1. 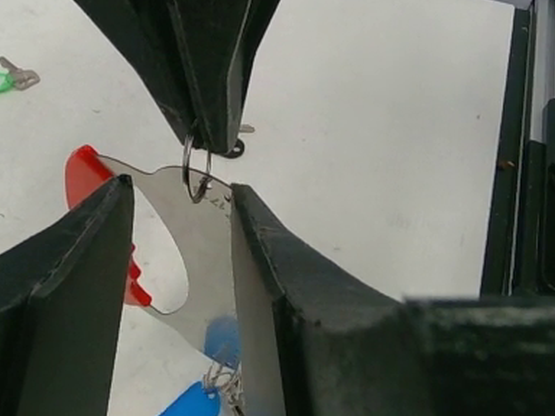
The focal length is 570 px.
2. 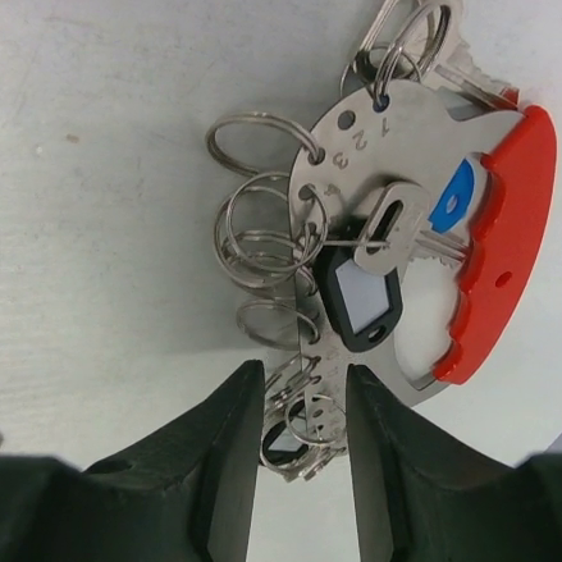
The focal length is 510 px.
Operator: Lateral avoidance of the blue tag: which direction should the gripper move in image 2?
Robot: left
